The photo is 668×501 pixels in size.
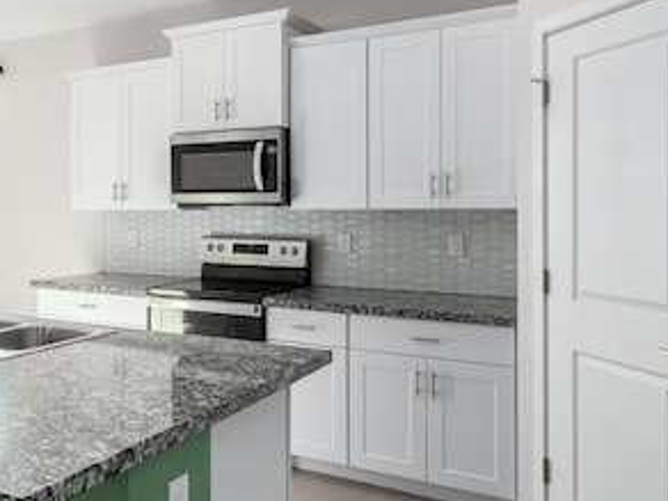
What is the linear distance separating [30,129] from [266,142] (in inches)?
92.2

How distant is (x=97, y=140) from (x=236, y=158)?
1.17 m

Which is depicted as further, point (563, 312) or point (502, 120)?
point (502, 120)

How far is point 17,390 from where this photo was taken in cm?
157

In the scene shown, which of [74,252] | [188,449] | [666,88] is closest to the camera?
[188,449]

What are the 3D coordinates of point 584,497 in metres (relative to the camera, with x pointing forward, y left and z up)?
(2.65, -0.85, -0.86)

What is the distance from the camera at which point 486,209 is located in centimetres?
345

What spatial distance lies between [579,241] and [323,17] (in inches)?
81.4

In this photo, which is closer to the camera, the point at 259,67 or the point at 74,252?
the point at 259,67

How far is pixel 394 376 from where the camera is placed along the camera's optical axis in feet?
10.6

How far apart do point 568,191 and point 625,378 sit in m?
0.66

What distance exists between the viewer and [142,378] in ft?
5.65

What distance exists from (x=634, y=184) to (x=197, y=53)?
2.39 meters

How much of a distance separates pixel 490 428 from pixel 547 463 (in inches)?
12.9

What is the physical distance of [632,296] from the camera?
2.39 metres

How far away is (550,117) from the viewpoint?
8.78 ft

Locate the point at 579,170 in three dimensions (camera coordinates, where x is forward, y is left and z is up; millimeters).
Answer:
(2565, -842, 291)

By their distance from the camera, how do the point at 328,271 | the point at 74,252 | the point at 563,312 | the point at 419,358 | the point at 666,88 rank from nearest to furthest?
the point at 666,88
the point at 563,312
the point at 419,358
the point at 328,271
the point at 74,252

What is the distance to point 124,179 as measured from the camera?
163 inches

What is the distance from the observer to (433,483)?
323cm

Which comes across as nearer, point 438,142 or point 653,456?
point 653,456

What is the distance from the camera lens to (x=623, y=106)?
2.38 m

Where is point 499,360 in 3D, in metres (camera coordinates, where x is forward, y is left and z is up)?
(3.06, -0.67, -0.45)
